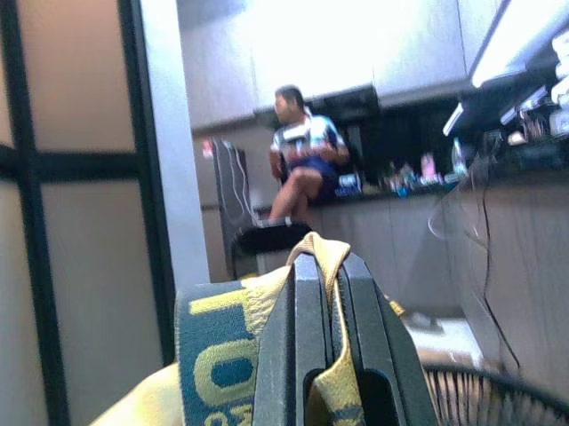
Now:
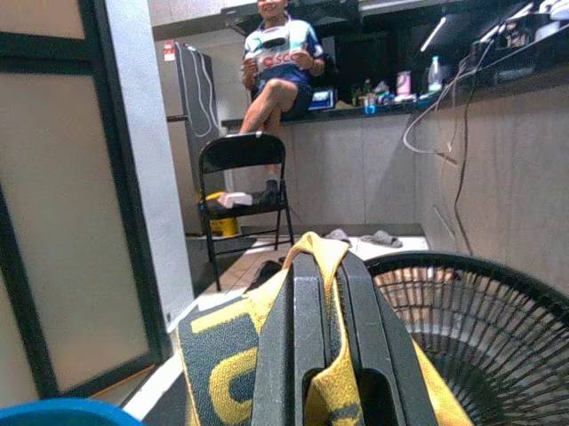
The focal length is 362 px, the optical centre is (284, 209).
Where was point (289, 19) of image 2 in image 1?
[310, 116]
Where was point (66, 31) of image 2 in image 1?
[119, 145]
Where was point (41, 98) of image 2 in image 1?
[94, 202]
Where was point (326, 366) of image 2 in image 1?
on the gripper
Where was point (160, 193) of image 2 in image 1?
[193, 283]
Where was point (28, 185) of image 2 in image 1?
[75, 280]
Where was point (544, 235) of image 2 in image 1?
out of view
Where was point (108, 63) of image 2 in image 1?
[152, 168]
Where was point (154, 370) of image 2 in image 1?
out of view
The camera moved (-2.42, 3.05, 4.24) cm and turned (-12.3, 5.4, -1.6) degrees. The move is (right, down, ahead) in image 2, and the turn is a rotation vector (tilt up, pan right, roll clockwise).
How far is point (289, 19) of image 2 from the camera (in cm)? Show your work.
Same point in image 1: (310, 116)
Lens distortion: small
Without the rotation = (310, 116) rotated by (12.3, -5.4, 1.6) degrees = (280, 28)
Parallax in x = 280 - 289 = -9 px, too small to triangulate
Depth by eye ≈ 193.7 cm
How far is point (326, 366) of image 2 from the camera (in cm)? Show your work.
Same point in image 1: it moves with the camera, so can't triangulate
Depth by eye ≈ 6.8 cm
